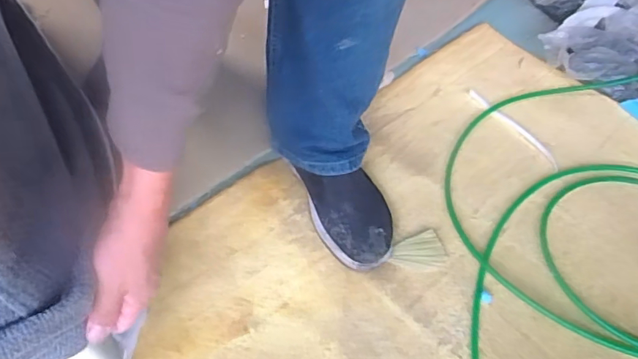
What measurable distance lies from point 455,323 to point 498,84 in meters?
0.555

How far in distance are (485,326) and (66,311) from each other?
1.552 feet

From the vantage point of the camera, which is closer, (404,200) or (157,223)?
(157,223)

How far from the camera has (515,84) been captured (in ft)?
3.205

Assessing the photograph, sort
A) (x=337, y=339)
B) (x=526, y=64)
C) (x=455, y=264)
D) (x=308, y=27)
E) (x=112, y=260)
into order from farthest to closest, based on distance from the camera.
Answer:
(x=526, y=64)
(x=455, y=264)
(x=337, y=339)
(x=308, y=27)
(x=112, y=260)

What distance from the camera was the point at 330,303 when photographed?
24.76 inches

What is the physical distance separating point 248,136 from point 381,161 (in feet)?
0.716

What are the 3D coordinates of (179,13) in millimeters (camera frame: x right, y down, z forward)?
(-93, -110, 322)

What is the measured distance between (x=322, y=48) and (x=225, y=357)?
37.9cm

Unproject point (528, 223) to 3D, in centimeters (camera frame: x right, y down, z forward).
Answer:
(31.2, 6.6, 72.3)

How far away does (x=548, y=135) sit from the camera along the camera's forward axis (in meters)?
0.889

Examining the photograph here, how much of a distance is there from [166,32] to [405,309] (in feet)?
1.493

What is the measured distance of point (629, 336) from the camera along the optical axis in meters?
0.583

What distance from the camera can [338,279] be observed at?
2.136 ft

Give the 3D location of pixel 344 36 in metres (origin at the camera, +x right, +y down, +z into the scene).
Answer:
(0.027, -0.153, 0.519)

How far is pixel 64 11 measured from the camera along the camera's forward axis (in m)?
1.336

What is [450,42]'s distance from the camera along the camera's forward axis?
3.371 ft

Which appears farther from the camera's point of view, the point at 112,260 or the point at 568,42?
the point at 568,42

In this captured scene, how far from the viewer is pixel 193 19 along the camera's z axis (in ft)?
1.060

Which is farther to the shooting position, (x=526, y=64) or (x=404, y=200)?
(x=526, y=64)

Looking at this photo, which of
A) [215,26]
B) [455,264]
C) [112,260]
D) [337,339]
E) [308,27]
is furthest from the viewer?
[455,264]

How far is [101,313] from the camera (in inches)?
17.64

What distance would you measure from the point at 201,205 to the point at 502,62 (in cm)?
68.5
